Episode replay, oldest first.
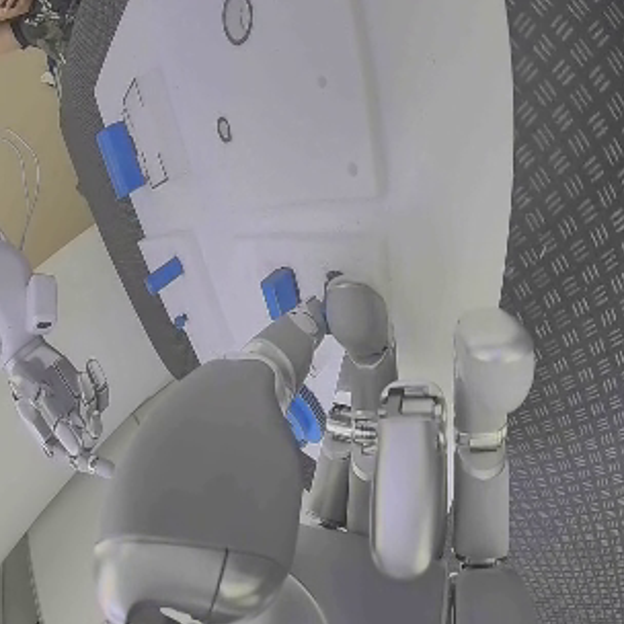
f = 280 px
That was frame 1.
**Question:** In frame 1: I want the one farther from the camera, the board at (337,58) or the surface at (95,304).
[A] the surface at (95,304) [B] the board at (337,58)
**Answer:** A

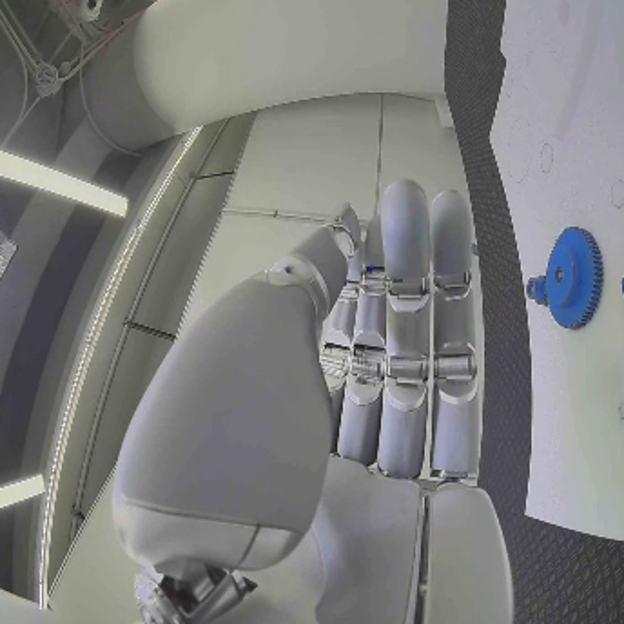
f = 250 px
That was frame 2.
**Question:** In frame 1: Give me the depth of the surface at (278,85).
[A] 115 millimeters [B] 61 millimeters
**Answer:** A

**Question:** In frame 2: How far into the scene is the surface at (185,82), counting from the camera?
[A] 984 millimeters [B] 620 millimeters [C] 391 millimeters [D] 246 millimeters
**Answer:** A

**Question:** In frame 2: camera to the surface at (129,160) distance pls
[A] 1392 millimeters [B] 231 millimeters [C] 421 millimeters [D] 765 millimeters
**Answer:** A

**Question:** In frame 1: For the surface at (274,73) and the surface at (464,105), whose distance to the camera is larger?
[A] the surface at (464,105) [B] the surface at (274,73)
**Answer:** B

